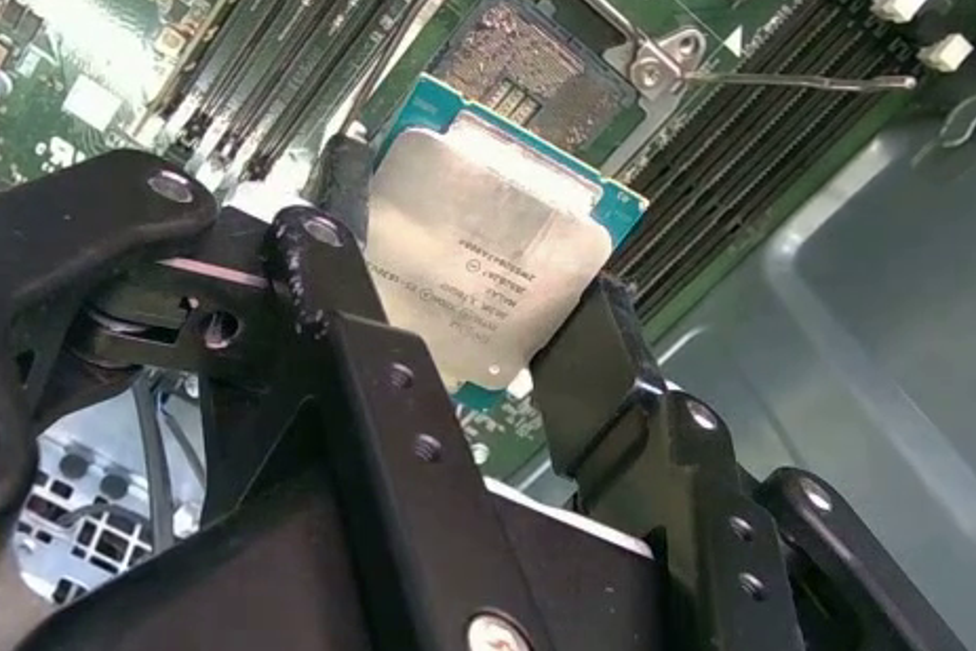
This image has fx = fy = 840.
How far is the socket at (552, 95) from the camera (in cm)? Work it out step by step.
Physical span ≈ 5.1 cm
Endpoints: (463, 23), (601, 134)
Span in pixels = √((601 - 463)² + (134 - 23)²) = 177 px
Depth = focal length × physical span / span in pixels = 840 × 5.1 / 177 = 24.2 cm
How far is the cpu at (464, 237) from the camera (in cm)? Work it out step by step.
Physical span ≈ 4.2 cm
Endpoints: (371, 176), (571, 309)
Span in pixels = √((571 - 371)² + (309 - 176)²) = 240 px
Depth = focal length × physical span / span in pixels = 840 × 4.2 / 240 = 14.7 cm
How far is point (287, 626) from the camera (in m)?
0.063
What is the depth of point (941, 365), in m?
0.190
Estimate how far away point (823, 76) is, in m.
0.236
